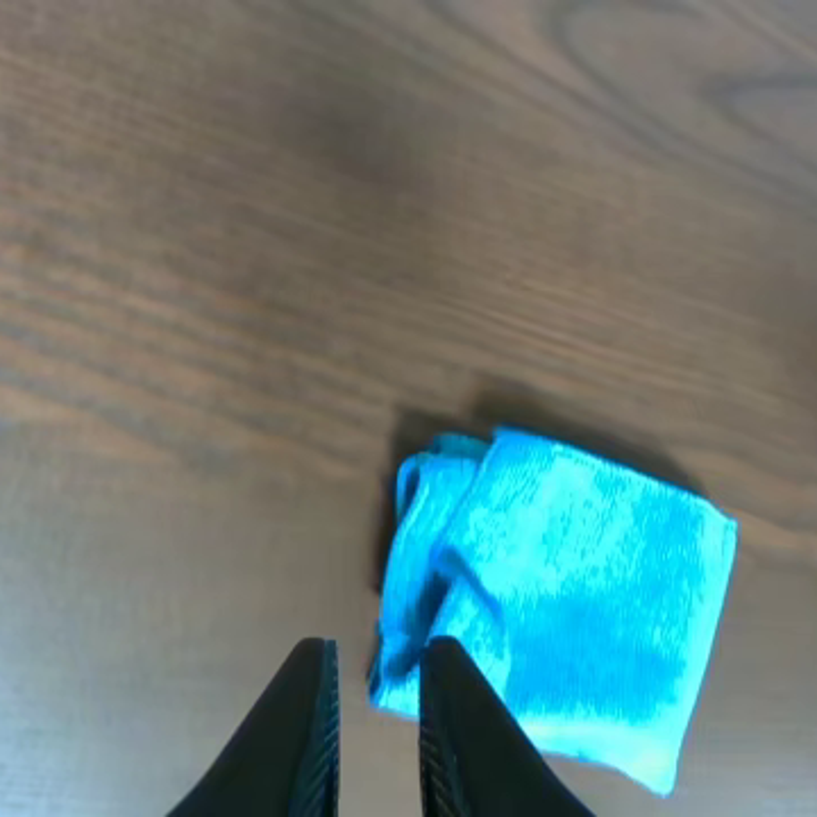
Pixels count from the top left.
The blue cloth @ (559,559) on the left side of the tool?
no
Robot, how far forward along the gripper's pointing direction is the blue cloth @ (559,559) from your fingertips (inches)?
roughly 6.7 in
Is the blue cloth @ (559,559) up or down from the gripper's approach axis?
down
